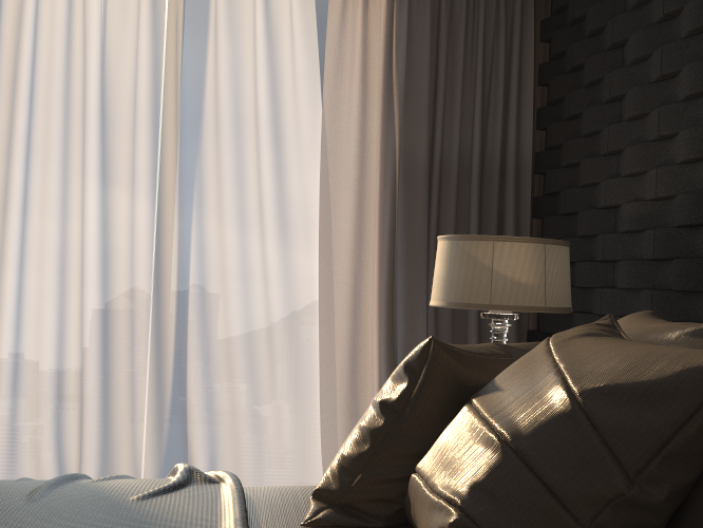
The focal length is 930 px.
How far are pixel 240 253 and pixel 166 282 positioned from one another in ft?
1.07

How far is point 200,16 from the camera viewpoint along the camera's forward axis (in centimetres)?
383

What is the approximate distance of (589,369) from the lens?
4.32 feet

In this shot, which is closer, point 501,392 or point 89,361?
point 501,392

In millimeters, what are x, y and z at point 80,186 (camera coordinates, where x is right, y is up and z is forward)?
(-1025, 296, 3654)

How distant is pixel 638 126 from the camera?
3.17m

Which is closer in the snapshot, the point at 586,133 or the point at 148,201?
the point at 586,133

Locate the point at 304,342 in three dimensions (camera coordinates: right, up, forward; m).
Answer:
(-0.20, -0.33, 3.96)

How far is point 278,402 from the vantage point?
12.9ft

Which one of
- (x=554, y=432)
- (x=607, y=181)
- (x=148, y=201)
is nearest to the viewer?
(x=554, y=432)

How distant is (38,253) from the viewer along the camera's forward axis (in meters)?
3.63

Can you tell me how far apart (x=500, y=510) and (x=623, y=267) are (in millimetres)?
2052

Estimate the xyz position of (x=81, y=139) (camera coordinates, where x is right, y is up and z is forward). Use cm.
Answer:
(-102, 47, 366)

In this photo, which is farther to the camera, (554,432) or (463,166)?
(463,166)

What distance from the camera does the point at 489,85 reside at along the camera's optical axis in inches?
165

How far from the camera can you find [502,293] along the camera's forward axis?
2.77 metres

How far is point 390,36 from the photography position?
4026 millimetres

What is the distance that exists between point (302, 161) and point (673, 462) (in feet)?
9.49

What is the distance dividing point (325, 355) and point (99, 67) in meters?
1.47

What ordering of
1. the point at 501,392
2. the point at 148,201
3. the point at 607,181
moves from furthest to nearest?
the point at 148,201, the point at 607,181, the point at 501,392

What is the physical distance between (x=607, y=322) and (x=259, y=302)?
2317 millimetres

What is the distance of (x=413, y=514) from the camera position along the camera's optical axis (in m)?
1.56

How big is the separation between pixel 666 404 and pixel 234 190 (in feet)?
9.40
